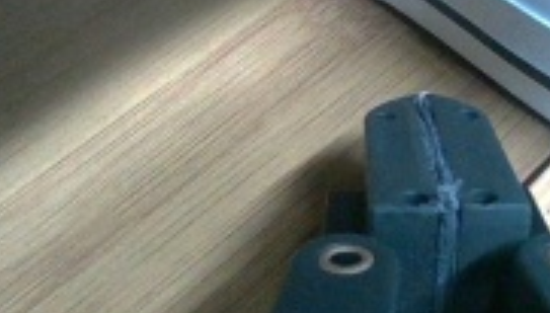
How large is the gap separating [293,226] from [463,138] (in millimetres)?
38

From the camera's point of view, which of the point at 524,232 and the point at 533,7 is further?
the point at 533,7

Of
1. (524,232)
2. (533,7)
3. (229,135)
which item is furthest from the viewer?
(229,135)

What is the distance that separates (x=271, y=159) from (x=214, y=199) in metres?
0.013

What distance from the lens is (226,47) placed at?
0.137 meters

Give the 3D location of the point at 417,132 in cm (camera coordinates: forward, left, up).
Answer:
(9.1, -2.0, 0.3)

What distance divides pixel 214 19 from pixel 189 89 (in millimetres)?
18

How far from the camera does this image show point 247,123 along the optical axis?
0.416 feet

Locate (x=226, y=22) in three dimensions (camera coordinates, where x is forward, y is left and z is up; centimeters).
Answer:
(14.0, 1.0, 2.8)

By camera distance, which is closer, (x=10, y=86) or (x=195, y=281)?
(x=195, y=281)

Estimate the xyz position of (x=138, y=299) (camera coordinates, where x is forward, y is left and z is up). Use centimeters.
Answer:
(11.1, 2.2, -2.3)

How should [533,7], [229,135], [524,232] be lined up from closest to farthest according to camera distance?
[524,232], [533,7], [229,135]

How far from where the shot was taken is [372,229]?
0.256 ft

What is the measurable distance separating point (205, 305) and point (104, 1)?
0.240 feet

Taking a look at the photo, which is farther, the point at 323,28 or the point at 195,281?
the point at 323,28

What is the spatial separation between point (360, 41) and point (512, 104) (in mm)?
34

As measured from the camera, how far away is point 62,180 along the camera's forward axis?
0.124 m

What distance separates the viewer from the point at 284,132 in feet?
0.410

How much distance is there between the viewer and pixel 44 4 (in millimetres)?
148

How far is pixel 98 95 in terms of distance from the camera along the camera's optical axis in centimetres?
13.4

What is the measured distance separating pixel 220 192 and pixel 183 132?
0.050 feet

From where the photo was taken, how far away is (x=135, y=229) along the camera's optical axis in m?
0.117

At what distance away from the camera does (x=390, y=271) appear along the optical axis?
69 millimetres
